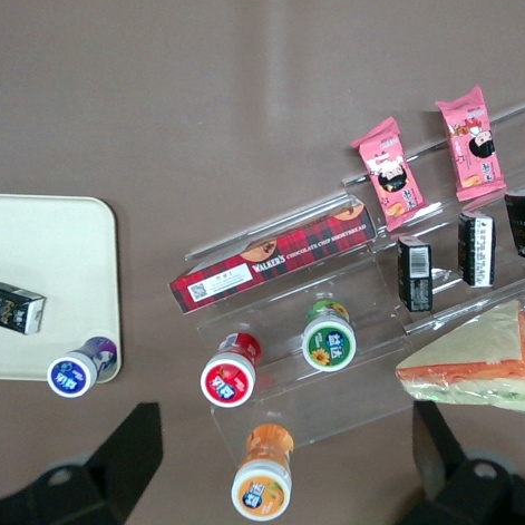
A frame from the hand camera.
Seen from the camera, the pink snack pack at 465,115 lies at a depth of 49.2 cm.
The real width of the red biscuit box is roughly 4.1 cm.
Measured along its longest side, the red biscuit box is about 23.8 cm.
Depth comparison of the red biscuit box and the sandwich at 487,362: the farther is the red biscuit box.
